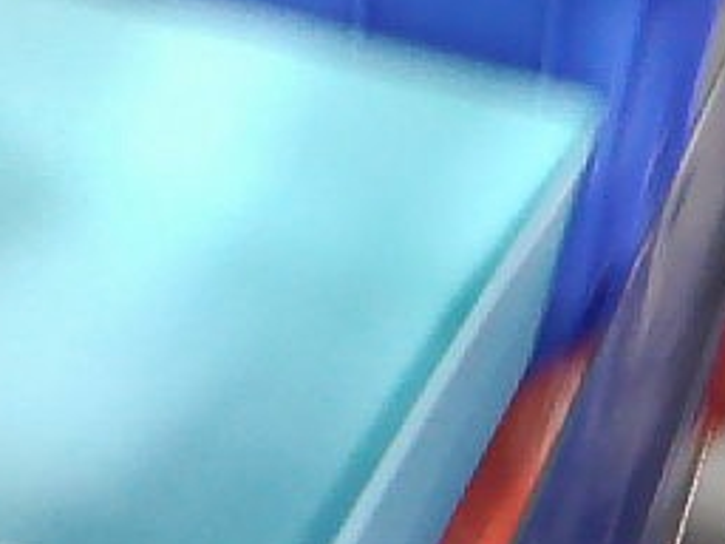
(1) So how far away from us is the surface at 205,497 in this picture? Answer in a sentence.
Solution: In this image, the depth of the surface at 205,497 is roughly 16.9 inches.
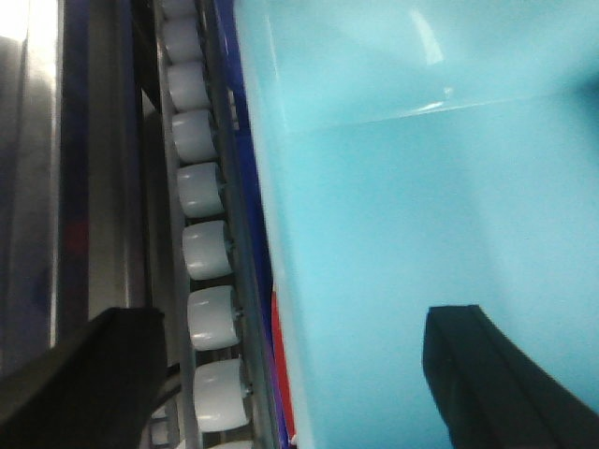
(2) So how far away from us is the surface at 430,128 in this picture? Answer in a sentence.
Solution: In this image, the depth of the surface at 430,128 is roughly 10.4 inches.
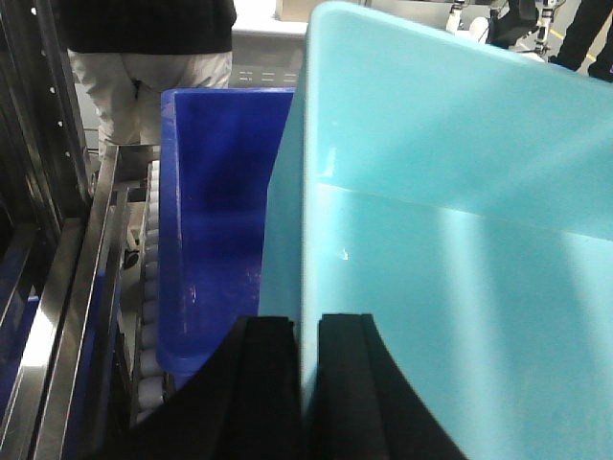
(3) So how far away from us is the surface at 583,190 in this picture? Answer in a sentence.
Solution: In this image, the depth of the surface at 583,190 is roughly 10.5 inches.
